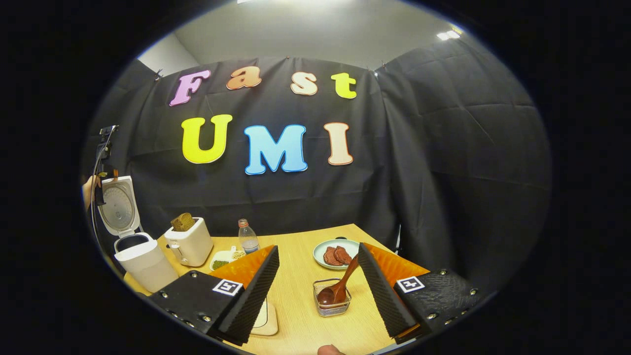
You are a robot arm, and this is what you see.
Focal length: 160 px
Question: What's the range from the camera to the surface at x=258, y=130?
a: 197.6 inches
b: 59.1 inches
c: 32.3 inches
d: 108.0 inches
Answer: c

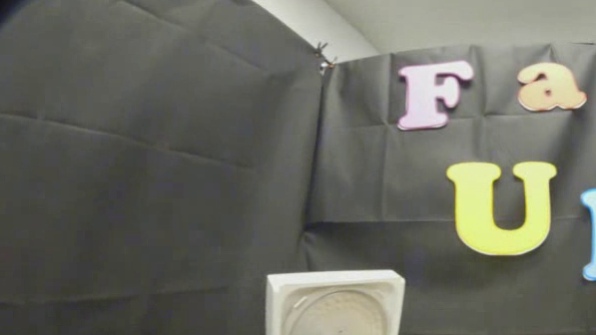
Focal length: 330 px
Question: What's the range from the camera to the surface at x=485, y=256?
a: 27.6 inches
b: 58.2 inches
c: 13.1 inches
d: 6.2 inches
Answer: a

